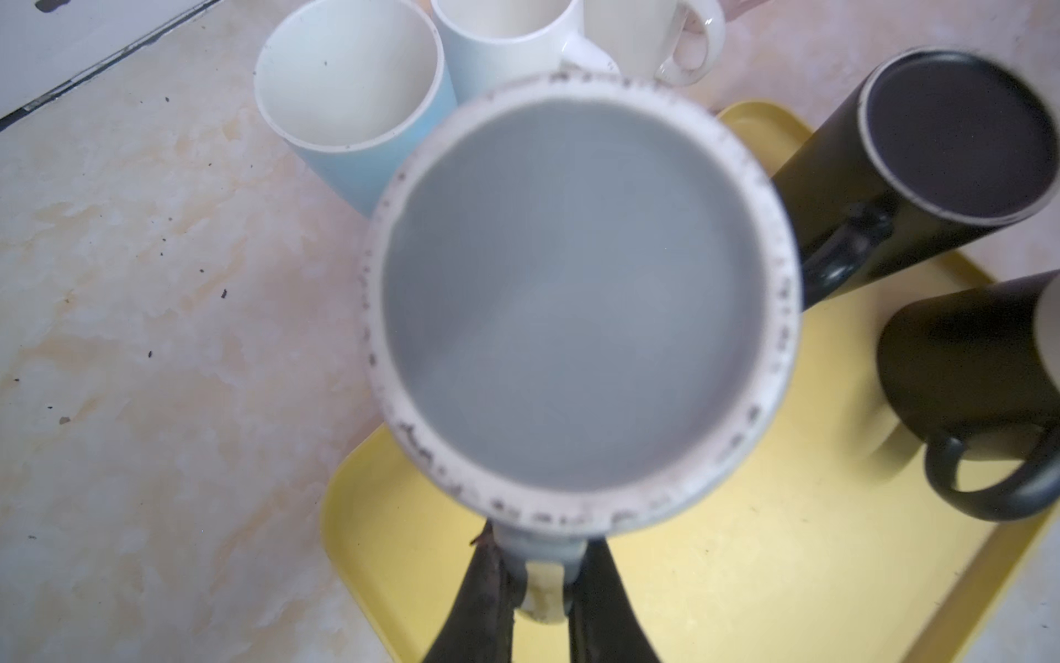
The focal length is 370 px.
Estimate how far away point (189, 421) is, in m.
0.223
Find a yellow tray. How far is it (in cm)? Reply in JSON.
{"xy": [822, 560], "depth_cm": 19.8}
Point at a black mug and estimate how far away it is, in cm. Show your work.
Position in the image: (969, 348)
Edges: (968, 290), (968, 514)
Size in the image = 514 - 290 = 224 px
True size ≈ 10.6 cm
Distance from the camera = focal length · true size / size in the image = 370 · 10.6 / 224 = 17.5 cm
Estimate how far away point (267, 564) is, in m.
0.205
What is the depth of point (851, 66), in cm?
27.7
